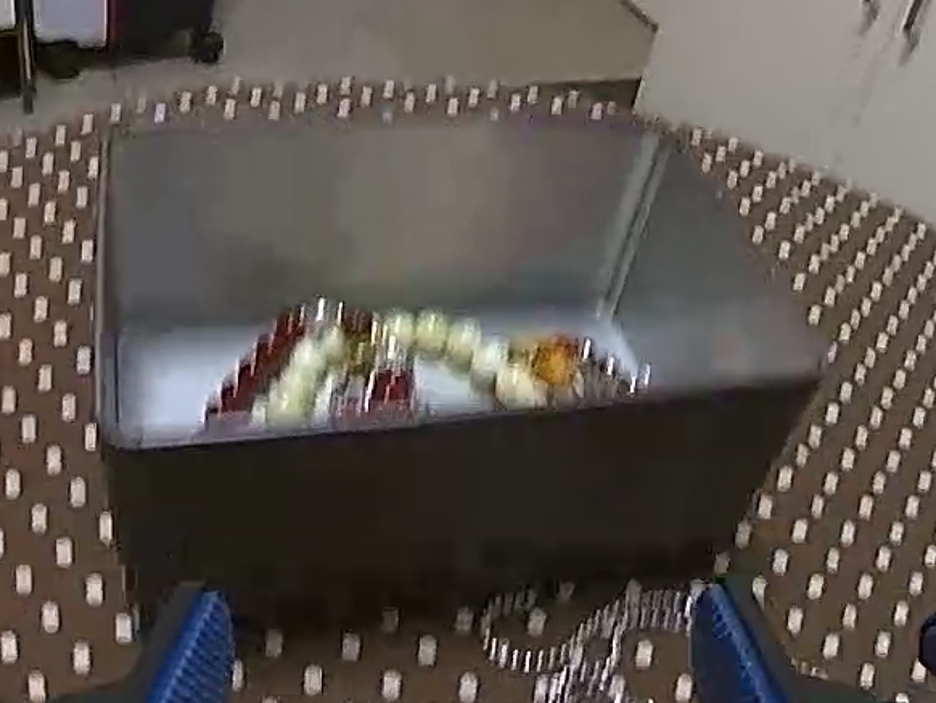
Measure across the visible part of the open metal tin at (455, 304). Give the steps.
Actual size ~ 11.5 cm
Opposite edges: (447, 98), (468, 601)
Apparent size = sqrt((468 - 447)**2 + (601 - 98)**2) = 503 px
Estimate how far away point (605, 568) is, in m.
0.218
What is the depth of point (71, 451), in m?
0.222
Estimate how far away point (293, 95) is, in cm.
35.1
